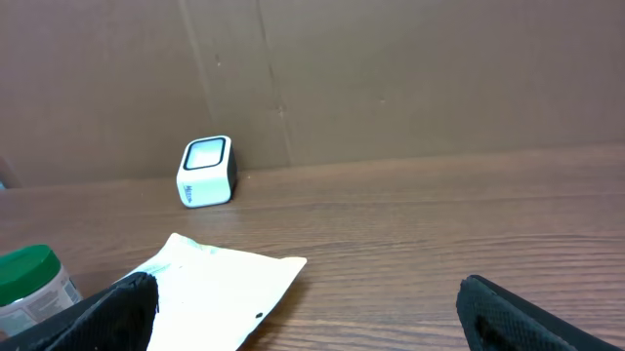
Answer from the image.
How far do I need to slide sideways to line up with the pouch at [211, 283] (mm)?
109 millimetres left
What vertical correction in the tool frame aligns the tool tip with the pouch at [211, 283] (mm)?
181 millimetres down
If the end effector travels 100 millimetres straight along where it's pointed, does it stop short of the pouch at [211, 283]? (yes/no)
Yes
